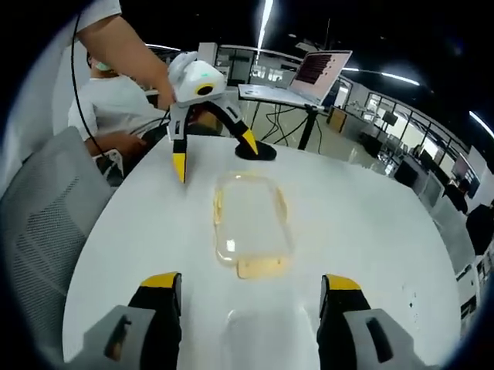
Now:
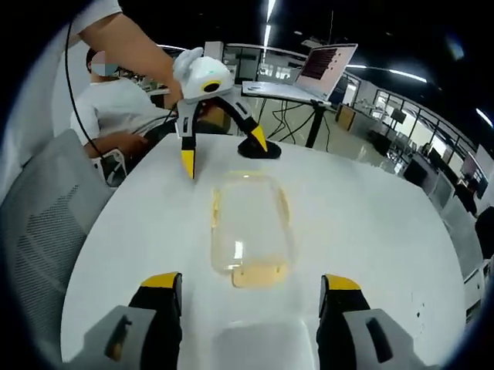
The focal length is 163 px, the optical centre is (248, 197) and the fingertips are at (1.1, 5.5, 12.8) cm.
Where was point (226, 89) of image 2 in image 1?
[218, 93]
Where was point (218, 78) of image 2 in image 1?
[211, 81]
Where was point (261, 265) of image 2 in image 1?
[263, 258]
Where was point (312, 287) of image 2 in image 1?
[311, 277]
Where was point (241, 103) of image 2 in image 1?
[232, 107]
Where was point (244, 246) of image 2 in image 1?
[237, 244]
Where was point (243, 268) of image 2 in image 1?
[247, 260]
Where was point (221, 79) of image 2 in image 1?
[214, 83]
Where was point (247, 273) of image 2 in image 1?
[251, 265]
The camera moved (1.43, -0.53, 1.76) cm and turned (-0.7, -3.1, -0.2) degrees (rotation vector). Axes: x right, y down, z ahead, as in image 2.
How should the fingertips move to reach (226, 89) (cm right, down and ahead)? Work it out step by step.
In image 1: (218, 93)
Lens distortion: too large to triangulate
Estimated depth ~ 20.7 cm
Right of the camera ~ -3.3 cm
Down from the camera ~ -16.7 cm
Offset = (right, down, depth) - fingertips = (-3.3, -16.7, 20.7) - (1.1, 5.5, 12.8) = (-4.4, -22.2, 7.9) cm
Would closing now pinch that exact spot? no
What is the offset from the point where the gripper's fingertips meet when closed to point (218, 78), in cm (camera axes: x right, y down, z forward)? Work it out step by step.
In image 1: (211, 81)
Lens distortion: too large to triangulate
Estimated depth ~ 17.3 cm
Right of the camera ~ -4.1 cm
Down from the camera ~ -16.1 cm
Offset = (right, down, depth) - fingertips = (-4.1, -16.1, 17.3) - (1.1, 5.5, 12.8) = (-5.2, -21.6, 4.5) cm
Would closing now pinch that exact spot? no
